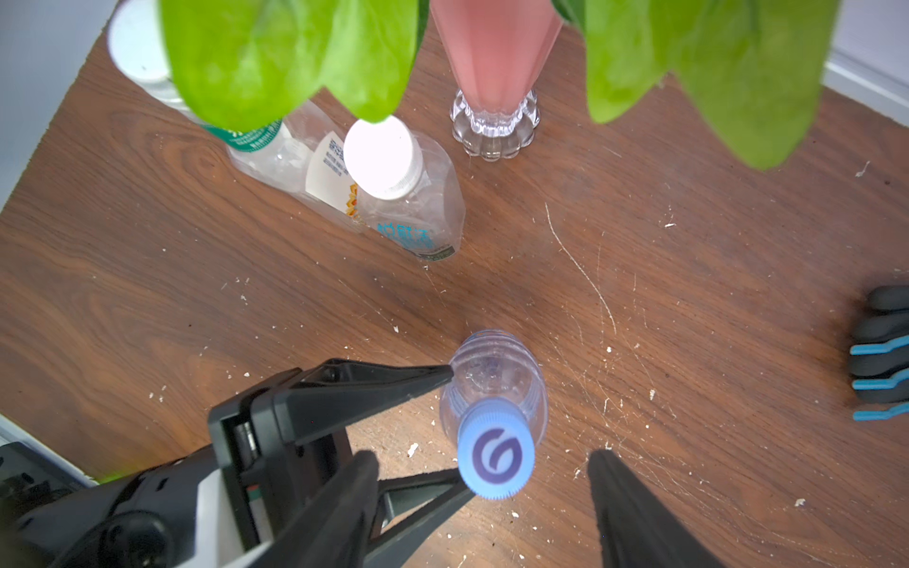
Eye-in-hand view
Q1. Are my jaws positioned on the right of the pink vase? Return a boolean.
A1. False

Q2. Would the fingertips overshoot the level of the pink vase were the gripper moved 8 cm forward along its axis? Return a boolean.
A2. False

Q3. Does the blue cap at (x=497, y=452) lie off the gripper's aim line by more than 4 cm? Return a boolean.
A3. False

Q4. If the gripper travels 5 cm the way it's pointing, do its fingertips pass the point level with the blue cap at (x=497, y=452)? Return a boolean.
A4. True

